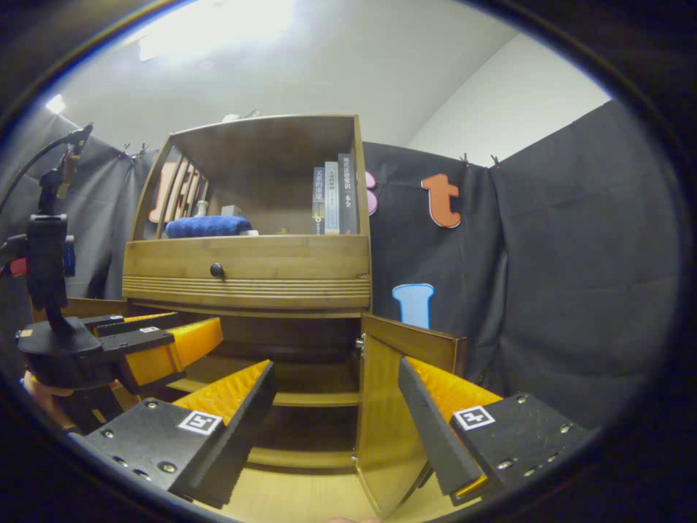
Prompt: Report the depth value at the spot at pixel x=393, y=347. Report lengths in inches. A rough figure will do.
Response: 10 in

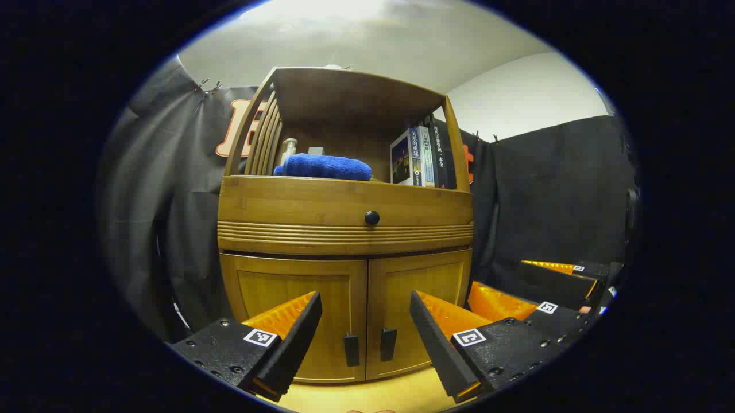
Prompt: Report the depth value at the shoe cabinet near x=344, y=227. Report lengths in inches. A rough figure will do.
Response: 12 in

